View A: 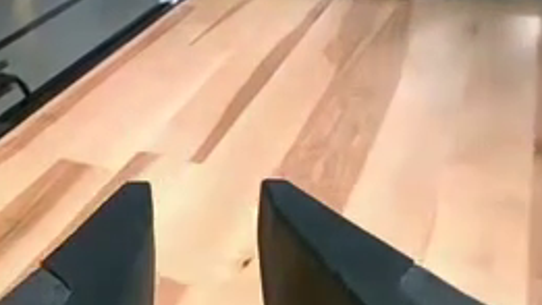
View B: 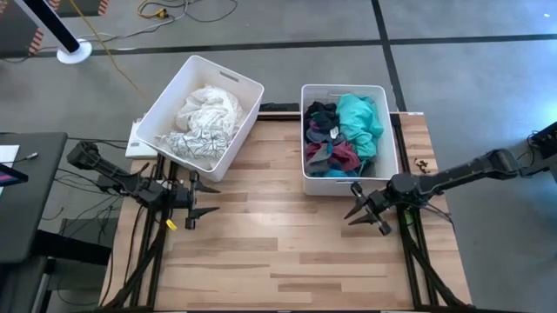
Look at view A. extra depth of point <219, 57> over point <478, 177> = 13.6 cm
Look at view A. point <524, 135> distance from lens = 45.7 cm
